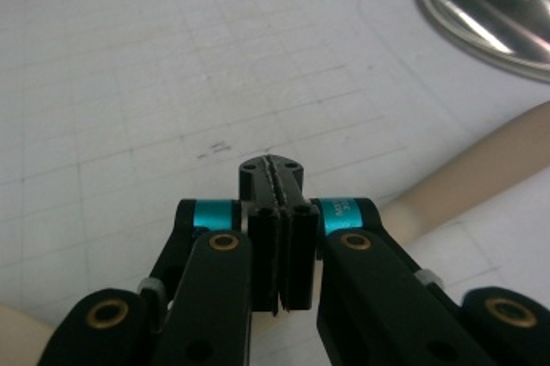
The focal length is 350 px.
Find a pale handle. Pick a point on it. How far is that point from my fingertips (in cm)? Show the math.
Where the fingertips would meet: at (259, 194), depth ≈ 11.2 cm
Pale handle: at (526, 144), depth ≈ 14.4 cm
Forward = object depth − fingertip depth = 14.4 − 11.2 = 3.2 cm
Right of the fingertips ≈ 11.4 cm
Down from the fingertips ≈ -1.9 cm
Distance = √(forward² + right² + down²) = √(3.2² + 11.4² + (-1.9)²) = 12.0 cm
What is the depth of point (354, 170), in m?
0.150
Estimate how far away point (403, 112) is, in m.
0.168
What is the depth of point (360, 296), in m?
0.053
